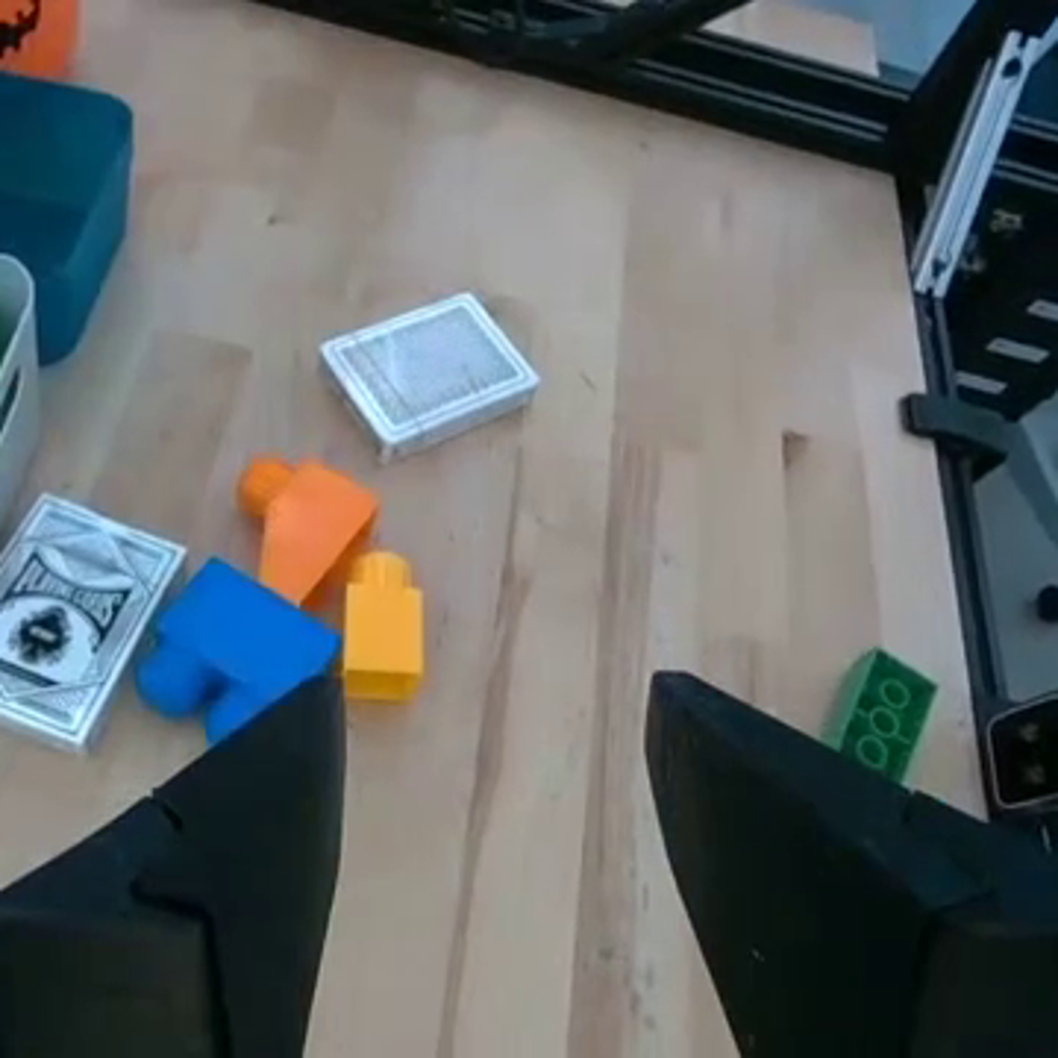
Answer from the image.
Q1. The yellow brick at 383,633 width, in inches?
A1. roughly 1.2 inches

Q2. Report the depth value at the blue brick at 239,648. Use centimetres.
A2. 36.3 centimetres or so.

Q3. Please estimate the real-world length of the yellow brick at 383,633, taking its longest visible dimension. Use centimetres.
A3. Probably 6.0 centimetres.

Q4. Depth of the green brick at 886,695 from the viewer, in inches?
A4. Roughly 16.4 inches.

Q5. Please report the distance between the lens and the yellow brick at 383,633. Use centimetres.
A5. Around 37.6 centimetres.

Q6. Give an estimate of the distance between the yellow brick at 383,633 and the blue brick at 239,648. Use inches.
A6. approx 2.2 inches

